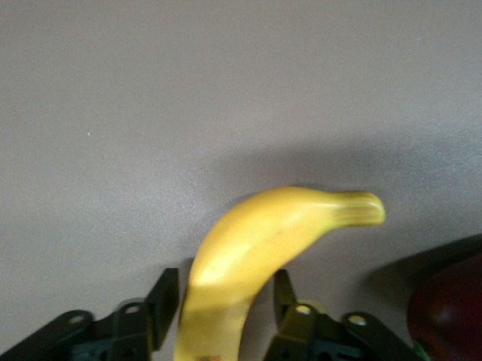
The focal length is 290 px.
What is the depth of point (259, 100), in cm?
17.0
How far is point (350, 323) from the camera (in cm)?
10.5
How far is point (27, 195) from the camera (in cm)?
18.5
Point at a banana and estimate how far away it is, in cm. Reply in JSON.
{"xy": [275, 225], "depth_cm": 14.1}
